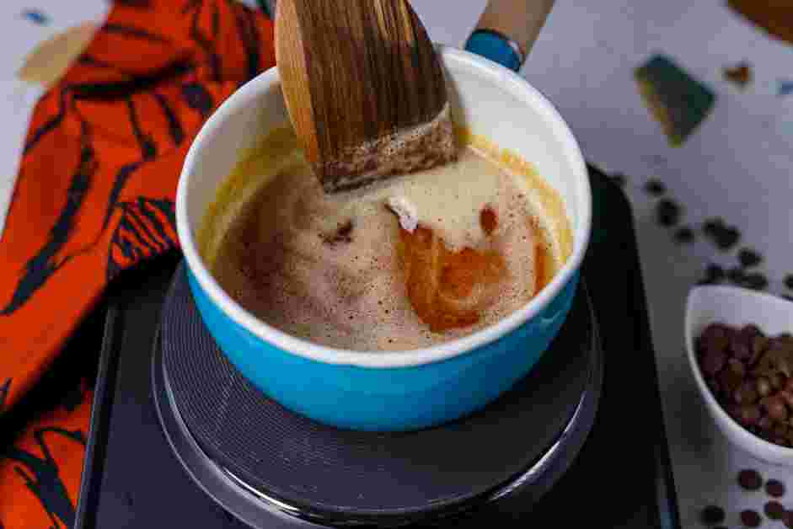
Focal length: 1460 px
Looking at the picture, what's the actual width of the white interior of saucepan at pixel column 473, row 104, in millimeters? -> 147mm
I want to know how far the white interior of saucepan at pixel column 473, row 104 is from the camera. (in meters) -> 0.549m
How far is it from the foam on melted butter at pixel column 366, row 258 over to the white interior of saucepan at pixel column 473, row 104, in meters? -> 0.072m
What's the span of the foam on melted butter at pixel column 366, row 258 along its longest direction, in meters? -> 0.136m
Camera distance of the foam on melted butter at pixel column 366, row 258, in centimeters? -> 53.3cm
